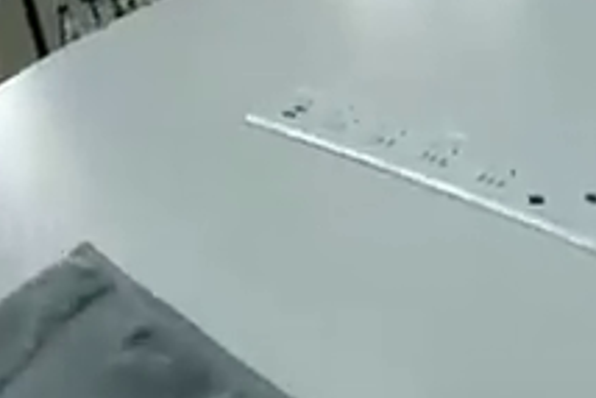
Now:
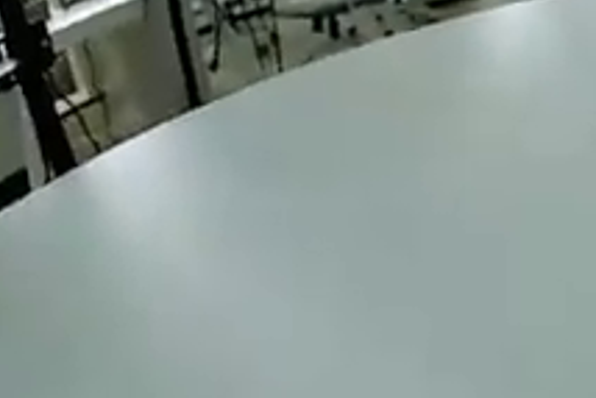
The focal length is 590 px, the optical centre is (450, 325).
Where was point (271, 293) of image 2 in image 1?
[31, 172]
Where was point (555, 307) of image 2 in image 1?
[171, 147]
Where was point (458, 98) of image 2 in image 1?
[183, 37]
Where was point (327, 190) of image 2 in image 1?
[77, 111]
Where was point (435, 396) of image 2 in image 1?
[91, 200]
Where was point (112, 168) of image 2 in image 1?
out of view
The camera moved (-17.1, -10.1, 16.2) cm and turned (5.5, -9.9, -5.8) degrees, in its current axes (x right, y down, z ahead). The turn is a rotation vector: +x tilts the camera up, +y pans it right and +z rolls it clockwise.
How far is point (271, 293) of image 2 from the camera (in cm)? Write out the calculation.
Match in image 1: (31, 172)
Lens distortion: too large to triangulate
Depth by eye ≈ 28.6 cm
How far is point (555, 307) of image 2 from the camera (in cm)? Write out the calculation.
Match in image 1: (171, 147)
Lens distortion: too large to triangulate
Depth by eye ≈ 26.5 cm
